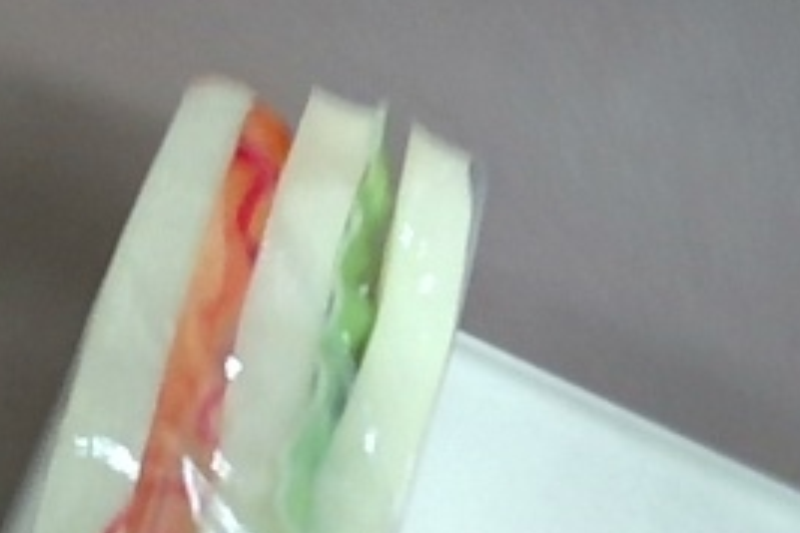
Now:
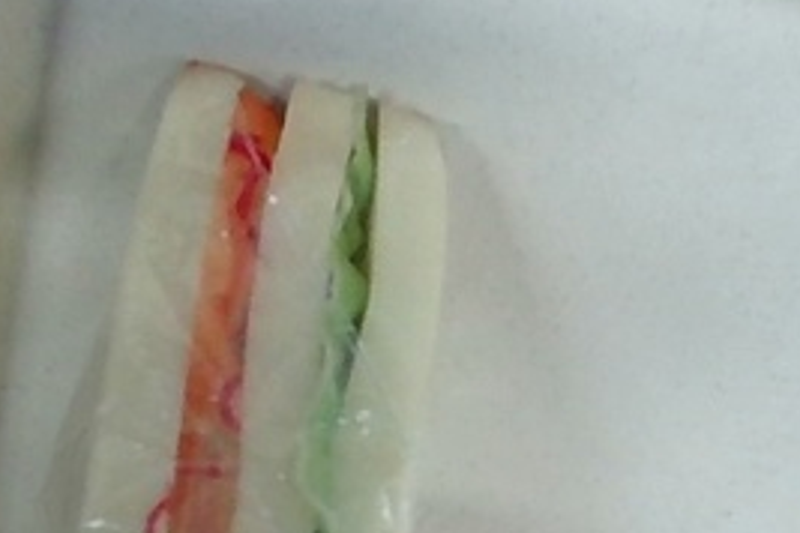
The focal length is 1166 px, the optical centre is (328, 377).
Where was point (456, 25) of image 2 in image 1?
hidden
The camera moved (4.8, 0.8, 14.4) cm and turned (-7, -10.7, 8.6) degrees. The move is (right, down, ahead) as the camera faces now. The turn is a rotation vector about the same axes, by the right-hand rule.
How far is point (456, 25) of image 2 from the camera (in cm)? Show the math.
In image 1: hidden, so can't triangulate
Depth ~ 19.4 cm
